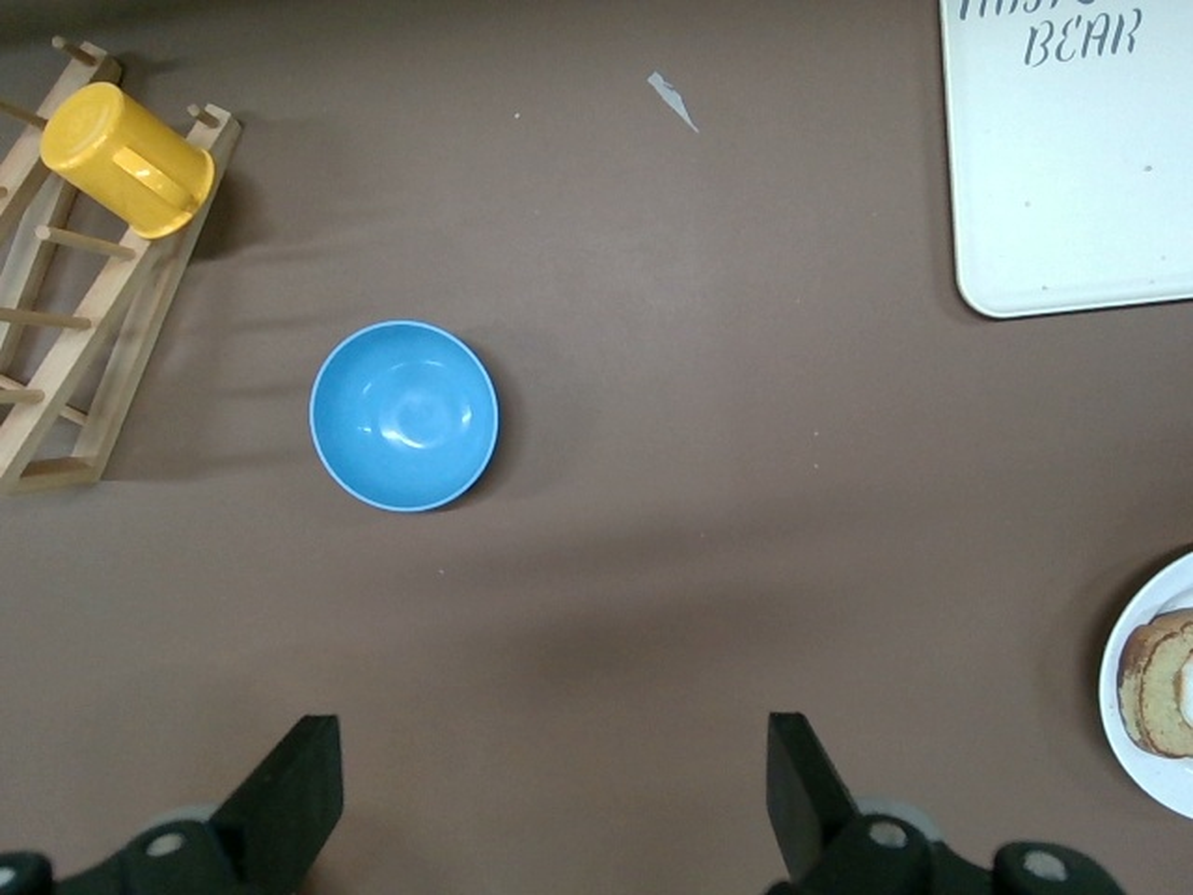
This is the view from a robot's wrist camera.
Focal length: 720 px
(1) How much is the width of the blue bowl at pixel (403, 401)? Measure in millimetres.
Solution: Roughly 132 millimetres
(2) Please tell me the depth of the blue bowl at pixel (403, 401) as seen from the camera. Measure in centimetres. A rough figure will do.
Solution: Roughly 55 centimetres
